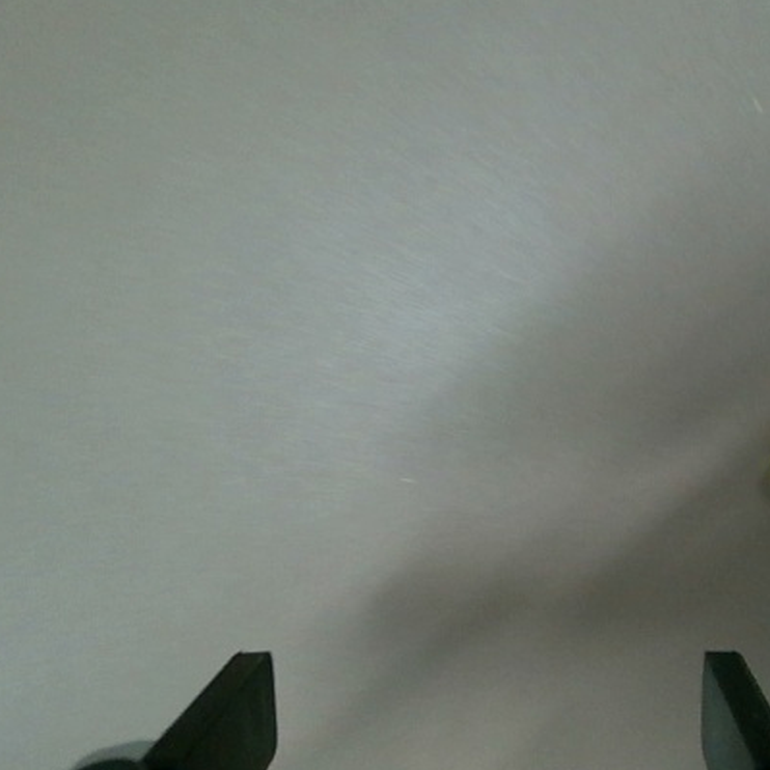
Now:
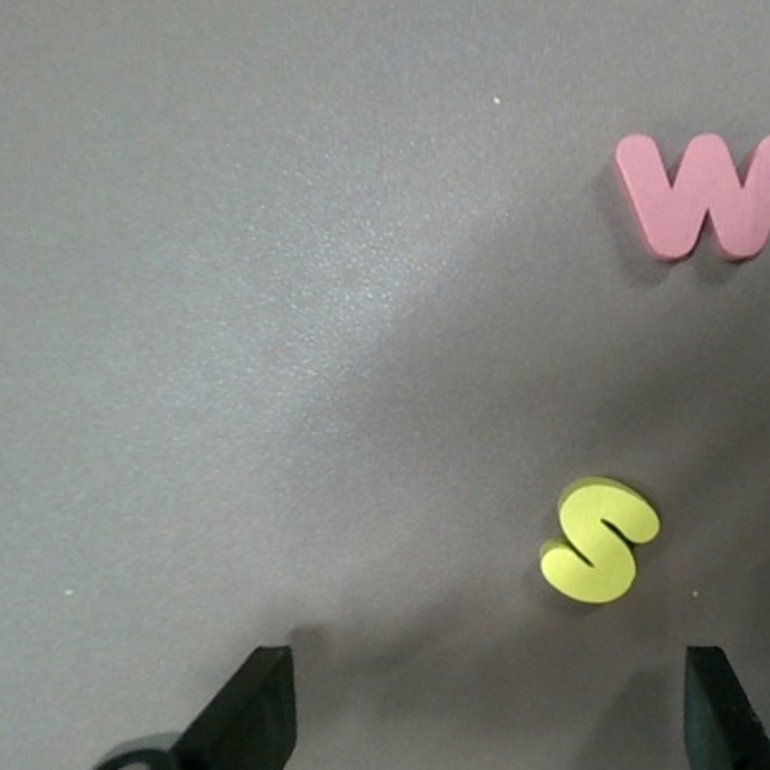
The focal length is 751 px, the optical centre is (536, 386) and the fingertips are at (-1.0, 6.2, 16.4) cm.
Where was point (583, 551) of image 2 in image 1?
out of view
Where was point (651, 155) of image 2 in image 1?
out of view
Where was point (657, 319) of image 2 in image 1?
out of view
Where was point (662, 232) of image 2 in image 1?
out of view
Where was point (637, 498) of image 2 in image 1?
out of view
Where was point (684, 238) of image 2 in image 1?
out of view
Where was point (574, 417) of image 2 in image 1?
out of view
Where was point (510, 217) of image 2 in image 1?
[756, 196]
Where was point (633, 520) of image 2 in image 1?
out of view
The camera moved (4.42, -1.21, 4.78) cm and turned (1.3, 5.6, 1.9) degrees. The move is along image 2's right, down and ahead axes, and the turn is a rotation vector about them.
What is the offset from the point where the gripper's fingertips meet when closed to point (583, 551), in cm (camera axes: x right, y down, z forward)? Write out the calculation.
In image 1: out of view, so can't triangulate
Depth by eye ≈ 15.2 cm
Right of the camera = (x - centre x) × depth / focal length = (583 - 536) × 15.2 / 751 = 1.0 cm
Down from the camera = (y - centre y) × depth / focal length = (551 - 386) × 15.2 / 751 = 3.3 cm
From the fingertips = (right, down, depth) - fingertips = (1.0, 3.3, 15.2) - (-1.0, 6.2, 16.4) = (2.0, -2.9, -1.2) cm
Between the fingers? no
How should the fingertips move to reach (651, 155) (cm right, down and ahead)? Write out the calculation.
In image 1: out of view, so can't triangulate
Depth by eye ≈ 14.7 cm
Right of the camera = (x - centre x) × depth / focal length = (651 - 536) × 14.7 / 751 = 2.3 cm
Down from the camera = (y - centre y) × depth / focal length = (155 - 386) × 14.7 / 751 = -4.5 cm
From the fingertips = (right, down, depth) - fingertips = (2.3, -4.5, 14.7) - (-1.0, 6.2, 16.4) = (3.3, -10.7, -1.7) cm
Between the fingers? no
